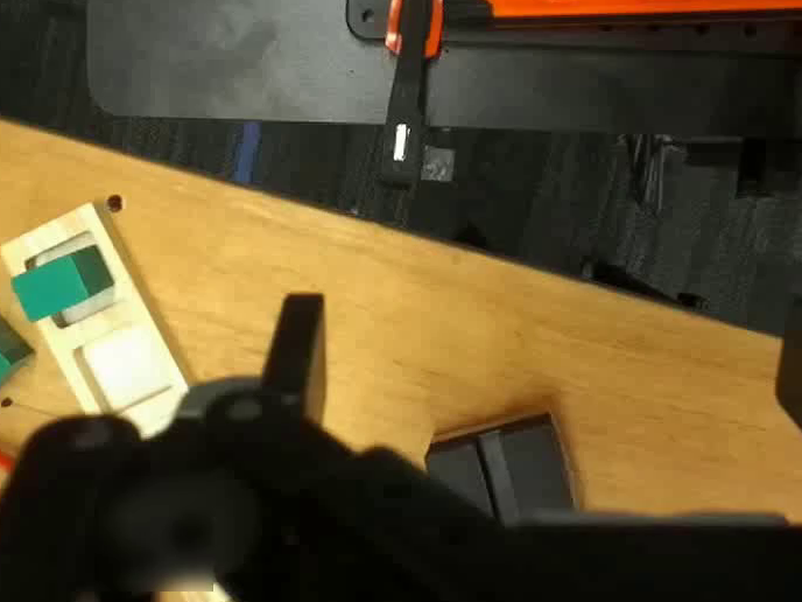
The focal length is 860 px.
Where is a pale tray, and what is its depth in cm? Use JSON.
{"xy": [125, 366], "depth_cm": 44.8}
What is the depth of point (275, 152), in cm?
141.6
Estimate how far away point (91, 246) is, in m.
0.44
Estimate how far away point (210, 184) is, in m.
0.45
